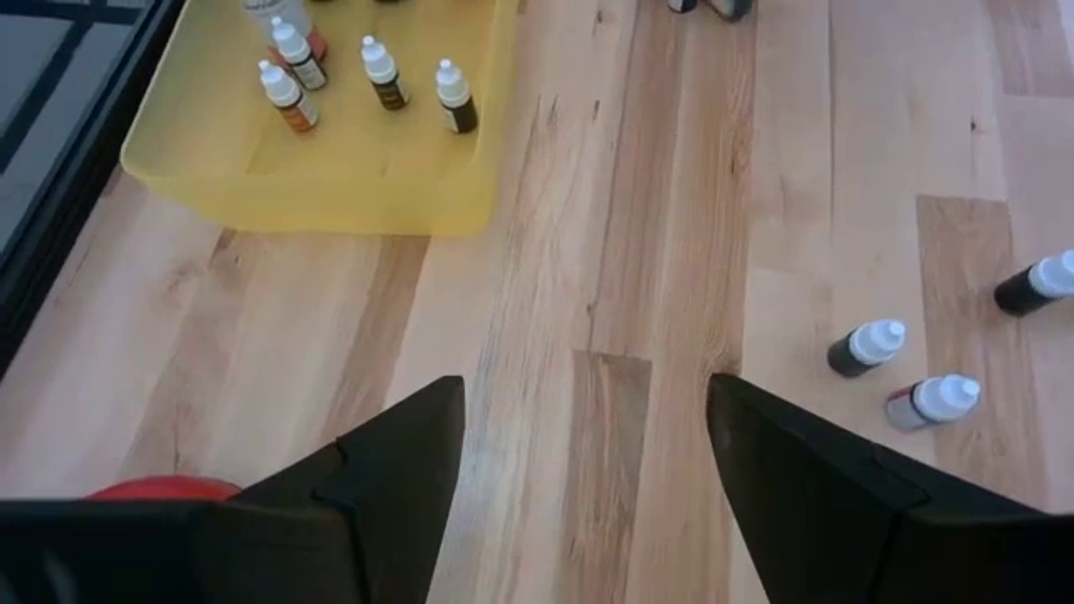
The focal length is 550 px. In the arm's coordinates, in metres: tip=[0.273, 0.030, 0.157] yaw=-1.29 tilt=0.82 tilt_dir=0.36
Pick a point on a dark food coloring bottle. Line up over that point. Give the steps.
Dark food coloring bottle: at (381, 72)
Spot straight below the gripper: (592, 502)
Offset right in the image ~ -0.114 m
Offset up in the image ~ 0.234 m
Image right, in the arm's axes = (cos(yaw), sin(yaw)) = (cos(-1.29), sin(-1.29)) = (0.277, -0.961)
Image up, in the arm's axes = (-sin(yaw), cos(yaw)) = (0.961, 0.277)
Move = offset right * image right + offset up * image up = -0.114 * (0.277, -0.961) + 0.234 * (0.961, 0.277) = (0.193, 0.174) m
Target = tip + move = (0.273, 0.030) + (0.193, 0.174) = (0.466, 0.204) m
Distance to move = sqrt(0.193**2 + 0.174**2) = 0.260 m
Lined up before moving (within 0.02 m)? 0.260 >= 0.02, so no
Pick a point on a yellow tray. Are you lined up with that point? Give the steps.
Yellow tray: at (400, 161)
Spot straight below the gripper: (592, 502)
Offset right in the image ~ -0.109 m
Offset up in the image ~ 0.196 m
Image right, in the arm's axes = (cos(yaw), sin(yaw)) = (cos(-1.29), sin(-1.29)) = (0.277, -0.961)
Image up, in the arm's axes = (-sin(yaw), cos(yaw)) = (0.961, 0.277)
Move = offset right * image right + offset up * image up = -0.109 * (0.277, -0.961) + 0.196 * (0.961, 0.277) = (0.158, 0.159) m
Target = tip + move = (0.273, 0.030) + (0.158, 0.159) = (0.431, 0.189) m
Distance to move = sqrt(0.158**2 + 0.159**2) = 0.224 m
Lined up (within 0.02 m)? 0.224 >= 0.02, so no
